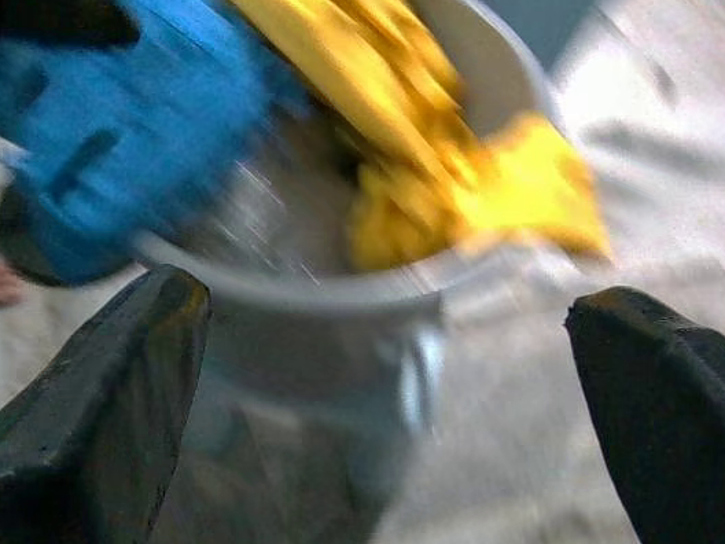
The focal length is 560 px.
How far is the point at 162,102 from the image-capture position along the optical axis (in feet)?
1.031

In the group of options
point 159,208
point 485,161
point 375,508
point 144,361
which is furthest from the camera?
point 375,508

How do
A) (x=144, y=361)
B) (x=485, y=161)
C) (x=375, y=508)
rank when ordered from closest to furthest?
(x=144, y=361)
(x=485, y=161)
(x=375, y=508)

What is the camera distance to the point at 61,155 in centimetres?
29.1

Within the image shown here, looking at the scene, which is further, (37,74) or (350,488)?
(350,488)

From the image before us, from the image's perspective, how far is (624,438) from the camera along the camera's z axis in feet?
0.279

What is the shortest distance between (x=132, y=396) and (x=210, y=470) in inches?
32.67

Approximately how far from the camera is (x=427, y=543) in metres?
0.799

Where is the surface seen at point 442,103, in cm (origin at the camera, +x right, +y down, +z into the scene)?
(6.5, -13.7, 45.7)

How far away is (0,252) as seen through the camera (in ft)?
3.096

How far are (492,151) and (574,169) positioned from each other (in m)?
0.054

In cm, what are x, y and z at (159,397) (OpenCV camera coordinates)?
(-2.9, 1.8, 7.7)

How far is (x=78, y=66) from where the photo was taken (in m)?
0.318

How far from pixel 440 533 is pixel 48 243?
718 millimetres

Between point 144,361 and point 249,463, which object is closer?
point 144,361

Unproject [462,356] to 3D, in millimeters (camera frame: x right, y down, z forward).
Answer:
(171, 146, 954)

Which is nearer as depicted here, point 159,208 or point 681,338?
point 681,338

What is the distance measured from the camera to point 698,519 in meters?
0.068

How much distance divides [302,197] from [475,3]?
0.222m

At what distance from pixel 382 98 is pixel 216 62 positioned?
102 millimetres

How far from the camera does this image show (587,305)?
94mm

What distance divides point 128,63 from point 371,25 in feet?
0.572

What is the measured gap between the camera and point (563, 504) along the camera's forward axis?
846mm
